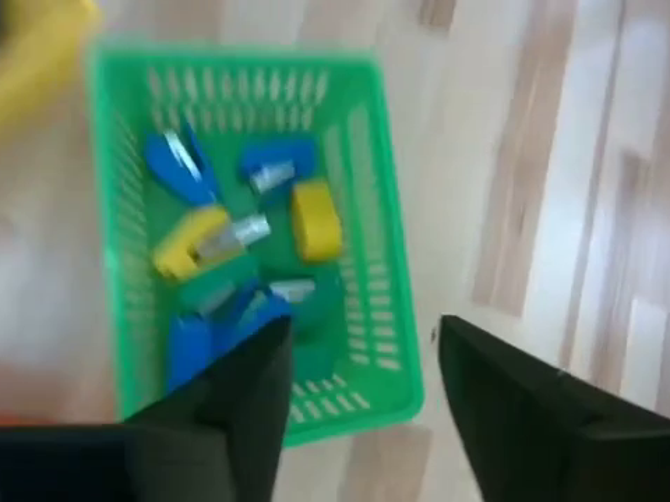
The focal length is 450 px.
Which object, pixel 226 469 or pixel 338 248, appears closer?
pixel 226 469

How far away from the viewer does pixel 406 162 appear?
260 mm

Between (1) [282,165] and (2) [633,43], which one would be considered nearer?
(1) [282,165]

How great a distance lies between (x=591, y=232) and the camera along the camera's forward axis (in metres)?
0.301

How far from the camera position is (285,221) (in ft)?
0.749

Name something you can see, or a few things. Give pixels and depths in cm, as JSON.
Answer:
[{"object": "green bin", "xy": [360, 209], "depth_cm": 20.9}]

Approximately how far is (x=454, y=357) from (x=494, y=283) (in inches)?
7.43

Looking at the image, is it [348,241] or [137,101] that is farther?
[348,241]

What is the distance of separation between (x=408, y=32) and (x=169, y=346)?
0.220m

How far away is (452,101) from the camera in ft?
0.902

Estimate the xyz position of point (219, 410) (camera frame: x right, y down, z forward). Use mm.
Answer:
(-16, 22, 61)

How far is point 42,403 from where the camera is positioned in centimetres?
18.9

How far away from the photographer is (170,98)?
189 millimetres

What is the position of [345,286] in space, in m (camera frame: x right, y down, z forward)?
(0.005, 0.018, 0.224)

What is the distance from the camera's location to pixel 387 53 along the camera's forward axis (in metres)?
0.263

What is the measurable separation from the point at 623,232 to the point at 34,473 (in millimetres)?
354

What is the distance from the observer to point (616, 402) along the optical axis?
2.57 inches
